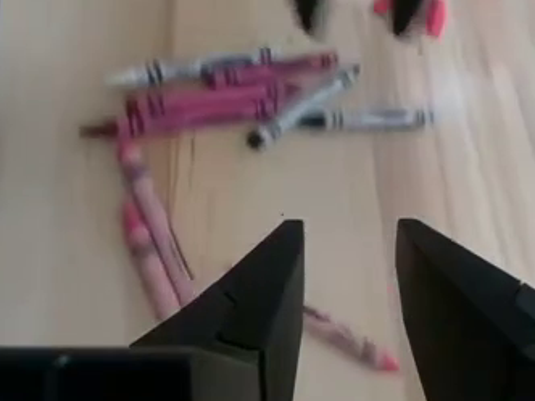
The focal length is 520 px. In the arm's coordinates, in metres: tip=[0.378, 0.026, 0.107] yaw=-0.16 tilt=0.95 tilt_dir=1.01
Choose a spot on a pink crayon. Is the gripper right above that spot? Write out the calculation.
Pink crayon: pixel (150, 266)
Spot straight below the gripper: (183, 322)
Error right in the image ~ -0.016 m
Error up in the image ~ 0.019 m
Image right, in the arm's axes = (cos(yaw), sin(yaw)) = (cos(-0.16), sin(-0.16)) = (0.987, -0.159)
Image up, in the arm's axes = (-sin(yaw), cos(yaw)) = (0.159, 0.987)
Move = error right * image right + error up * image up = -0.016 * (0.987, -0.159) + 0.019 * (0.159, 0.987) = (-0.013, 0.021) m
Target = tip + move = (0.378, 0.026) + (-0.013, 0.021) = (0.365, 0.047) m
Distance to move = sqrt((-0.013)**2 + 0.021**2) = 0.025 m
Lined up (within 0.02 m)? 0.025 >= 0.02, so no
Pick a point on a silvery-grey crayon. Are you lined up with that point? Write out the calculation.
Silvery-grey crayon: pixel (339, 81)
Spot straight below the gripper: (183, 322)
Error right in the image ~ 0.071 m
Error up in the image ~ 0.133 m
Image right, in the arm's axes = (cos(yaw), sin(yaw)) = (cos(-0.16), sin(-0.16)) = (0.987, -0.159)
Image up, in the arm's axes = (-sin(yaw), cos(yaw)) = (0.159, 0.987)
Move = error right * image right + error up * image up = 0.071 * (0.987, -0.159) + 0.133 * (0.159, 0.987) = (0.091, 0.120) m
Target = tip + move = (0.378, 0.026) + (0.091, 0.120) = (0.469, 0.146) m
Distance to move = sqrt(0.091**2 + 0.120**2) = 0.151 m
Lined up (within 0.02 m)? 0.151 >= 0.02, so no
